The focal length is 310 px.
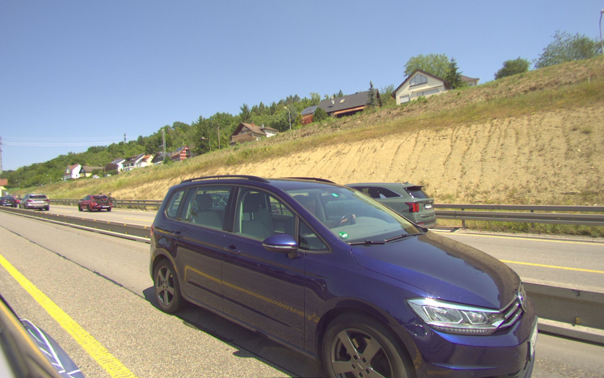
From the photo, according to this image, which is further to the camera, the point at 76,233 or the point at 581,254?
the point at 76,233

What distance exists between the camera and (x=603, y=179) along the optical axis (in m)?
12.6

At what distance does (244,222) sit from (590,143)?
57.6 feet

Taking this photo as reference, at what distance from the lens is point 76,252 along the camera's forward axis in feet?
26.7

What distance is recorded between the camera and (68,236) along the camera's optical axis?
11.4m

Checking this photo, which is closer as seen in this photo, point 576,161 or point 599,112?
point 576,161

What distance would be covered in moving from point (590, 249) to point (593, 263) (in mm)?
1853

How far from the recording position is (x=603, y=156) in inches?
541

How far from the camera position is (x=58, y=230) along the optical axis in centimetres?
1348

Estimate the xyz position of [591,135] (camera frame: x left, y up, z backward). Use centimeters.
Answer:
(-1421, 247, -1514)

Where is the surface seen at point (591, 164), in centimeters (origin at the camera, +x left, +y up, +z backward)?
(-1275, 97, -1362)

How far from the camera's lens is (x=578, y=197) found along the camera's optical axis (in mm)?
12434

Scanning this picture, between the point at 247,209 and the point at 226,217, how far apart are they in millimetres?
1044

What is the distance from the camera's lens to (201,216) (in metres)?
4.21

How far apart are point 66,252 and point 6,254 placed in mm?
1536

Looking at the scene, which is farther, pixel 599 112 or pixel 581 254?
pixel 599 112

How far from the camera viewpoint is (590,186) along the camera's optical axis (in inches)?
492

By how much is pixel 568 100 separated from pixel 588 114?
2.10 metres

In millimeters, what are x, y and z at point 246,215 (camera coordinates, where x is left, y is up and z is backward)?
(748, -391, -4598)

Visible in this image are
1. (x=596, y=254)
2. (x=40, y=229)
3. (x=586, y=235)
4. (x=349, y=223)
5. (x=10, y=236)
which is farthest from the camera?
(x=40, y=229)

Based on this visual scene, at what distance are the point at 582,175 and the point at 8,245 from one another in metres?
21.2

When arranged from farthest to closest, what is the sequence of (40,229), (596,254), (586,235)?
(40,229)
(586,235)
(596,254)

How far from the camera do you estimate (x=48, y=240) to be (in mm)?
10488
